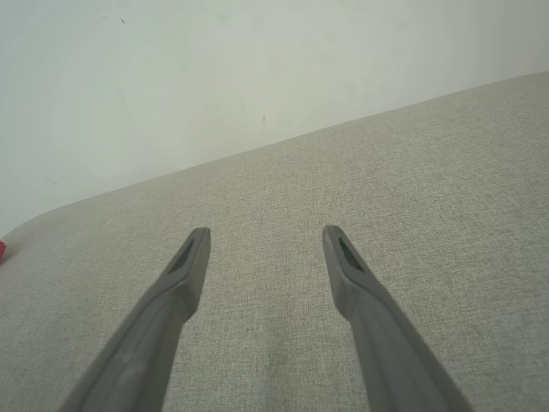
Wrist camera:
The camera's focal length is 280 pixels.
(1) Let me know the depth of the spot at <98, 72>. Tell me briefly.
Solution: It's about 23.6 inches away.
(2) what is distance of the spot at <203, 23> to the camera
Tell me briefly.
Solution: Depth: 21.1 inches.
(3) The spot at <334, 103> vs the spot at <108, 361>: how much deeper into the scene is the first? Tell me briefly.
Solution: By about 20.6 inches.
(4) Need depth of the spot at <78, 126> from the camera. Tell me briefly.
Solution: Approximately 26.1 inches.
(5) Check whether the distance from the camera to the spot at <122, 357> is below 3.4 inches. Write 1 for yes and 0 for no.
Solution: 1
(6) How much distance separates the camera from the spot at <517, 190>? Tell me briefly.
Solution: Estimated at 7.6 inches.
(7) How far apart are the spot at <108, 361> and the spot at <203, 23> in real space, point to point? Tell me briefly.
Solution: Roughly 24.0 inches in a straight line.
